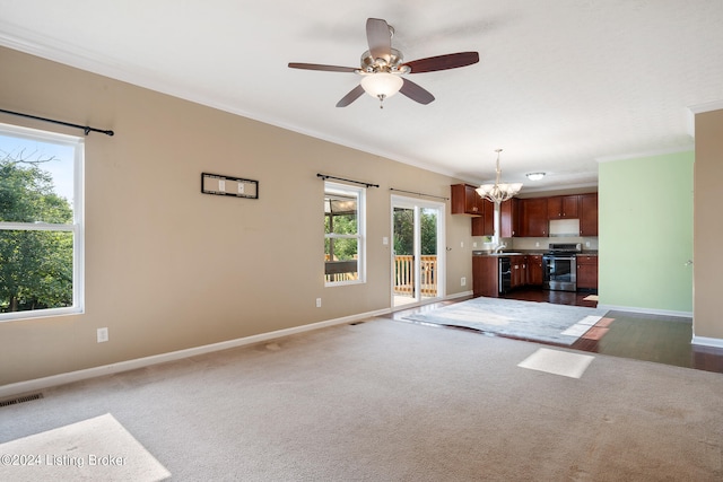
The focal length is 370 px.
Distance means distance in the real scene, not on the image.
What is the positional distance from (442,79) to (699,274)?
11.8 feet

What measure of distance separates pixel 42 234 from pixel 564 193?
10015 mm

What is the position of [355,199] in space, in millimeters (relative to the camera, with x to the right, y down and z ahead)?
(-95, -637, 5691)

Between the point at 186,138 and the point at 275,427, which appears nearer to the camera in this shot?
the point at 275,427

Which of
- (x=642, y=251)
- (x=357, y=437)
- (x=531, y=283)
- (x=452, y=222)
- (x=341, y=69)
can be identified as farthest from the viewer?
(x=531, y=283)

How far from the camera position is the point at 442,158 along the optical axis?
21.4 ft

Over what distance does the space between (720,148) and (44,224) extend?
6.53m

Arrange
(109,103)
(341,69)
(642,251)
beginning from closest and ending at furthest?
(341,69)
(109,103)
(642,251)

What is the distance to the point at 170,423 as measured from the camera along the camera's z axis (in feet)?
7.63

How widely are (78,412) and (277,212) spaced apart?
2.66m

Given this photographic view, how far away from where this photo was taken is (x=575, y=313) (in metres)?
5.86

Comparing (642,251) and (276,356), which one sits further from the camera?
(642,251)

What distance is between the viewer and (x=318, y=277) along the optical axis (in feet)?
16.3

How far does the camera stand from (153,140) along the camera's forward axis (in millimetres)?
3490

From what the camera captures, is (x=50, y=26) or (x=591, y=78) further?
(x=591, y=78)

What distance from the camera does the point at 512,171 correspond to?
762cm

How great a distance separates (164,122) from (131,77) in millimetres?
438

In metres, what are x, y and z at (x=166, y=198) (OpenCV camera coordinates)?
(-1.86, -0.41, 3.56)

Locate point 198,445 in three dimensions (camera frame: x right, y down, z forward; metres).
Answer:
(-0.91, 1.14, 2.08)

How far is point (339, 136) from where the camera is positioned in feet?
16.8

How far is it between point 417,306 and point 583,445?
179 inches

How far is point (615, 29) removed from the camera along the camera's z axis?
8.54 ft

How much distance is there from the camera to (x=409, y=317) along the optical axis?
5.59m
